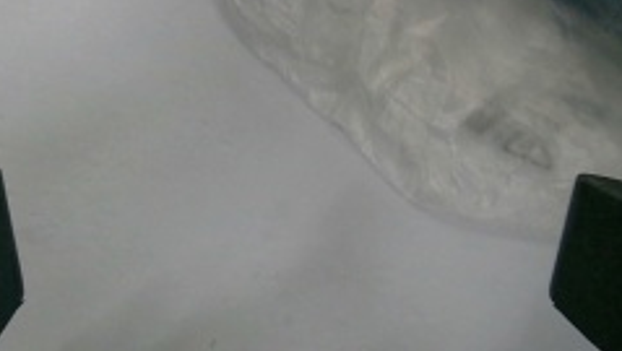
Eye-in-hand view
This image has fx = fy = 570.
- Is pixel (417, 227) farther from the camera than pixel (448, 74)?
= no
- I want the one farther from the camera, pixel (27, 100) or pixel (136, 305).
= pixel (27, 100)
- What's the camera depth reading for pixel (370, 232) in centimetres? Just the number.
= 15.8
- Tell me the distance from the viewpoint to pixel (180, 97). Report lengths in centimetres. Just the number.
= 16.8
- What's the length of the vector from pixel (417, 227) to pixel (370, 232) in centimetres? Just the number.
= 1.5
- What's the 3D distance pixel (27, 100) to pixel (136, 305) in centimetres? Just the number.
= 6.9
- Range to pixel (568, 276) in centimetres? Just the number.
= 9.5
